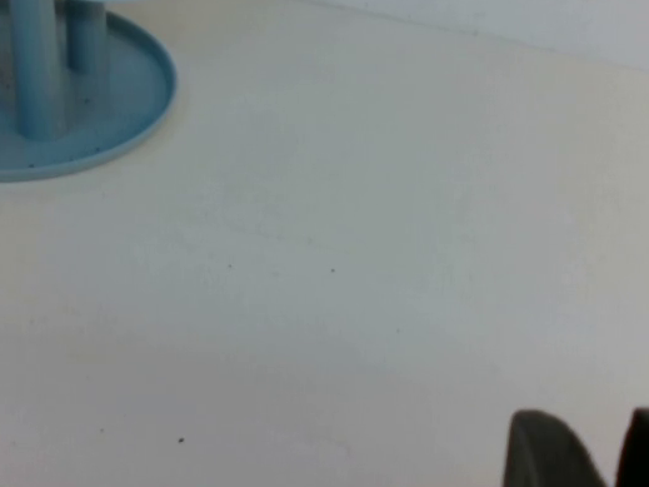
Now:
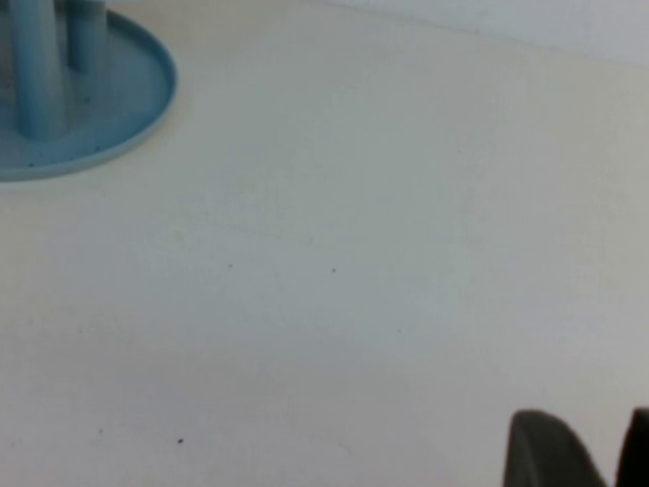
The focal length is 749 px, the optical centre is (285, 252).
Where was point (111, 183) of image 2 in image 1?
[111, 184]
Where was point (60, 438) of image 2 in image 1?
[61, 439]
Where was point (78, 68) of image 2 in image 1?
[77, 69]
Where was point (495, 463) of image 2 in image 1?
[494, 463]
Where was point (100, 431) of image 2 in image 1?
[101, 431]
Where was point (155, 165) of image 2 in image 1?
[155, 166]
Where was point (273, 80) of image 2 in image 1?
[272, 81]
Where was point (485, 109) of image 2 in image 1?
[484, 110]
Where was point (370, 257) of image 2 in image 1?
[370, 258]
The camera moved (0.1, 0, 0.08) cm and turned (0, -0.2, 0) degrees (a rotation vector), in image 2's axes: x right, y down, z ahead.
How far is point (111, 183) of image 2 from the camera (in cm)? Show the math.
Match in image 1: (111, 184)
Lens distortion: small
Corrected for the turn = (111, 184) rotated by (0, 0.2, 0) degrees = (114, 184)
Parallax in x = 114 - 111 = 3 px, too small to triangulate
Depth by eye ≈ 34.0 cm
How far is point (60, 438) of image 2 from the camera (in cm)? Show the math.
Match in image 1: (61, 439)
Lens distortion: small
Corrected for the turn = (61, 439) rotated by (0, 0.2, 0) degrees = (64, 439)
Parallax in x = 64 - 60 = 4 px, too small to triangulate
Depth by eye ≈ 25.0 cm
